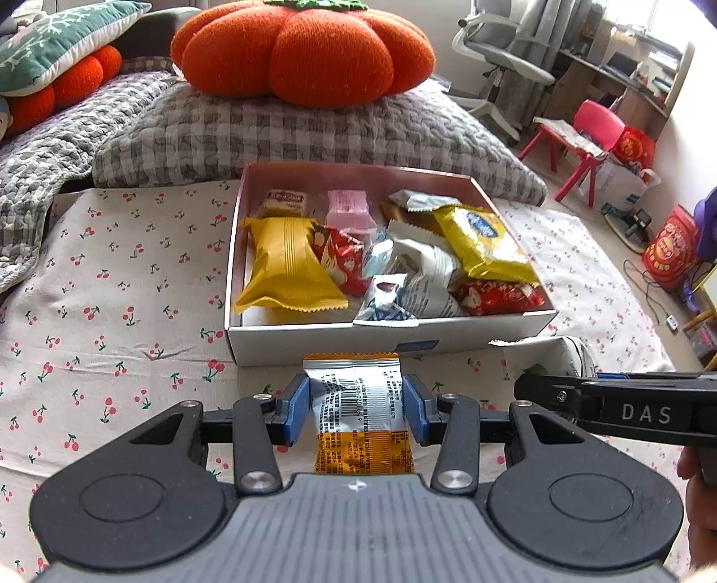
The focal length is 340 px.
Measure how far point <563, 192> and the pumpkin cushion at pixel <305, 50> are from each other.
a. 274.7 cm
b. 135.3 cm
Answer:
b. 135.3 cm
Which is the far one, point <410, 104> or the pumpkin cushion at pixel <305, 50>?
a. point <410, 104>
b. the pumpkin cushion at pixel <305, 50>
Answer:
a. point <410, 104>
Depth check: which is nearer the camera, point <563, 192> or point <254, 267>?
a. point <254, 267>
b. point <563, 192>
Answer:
a. point <254, 267>
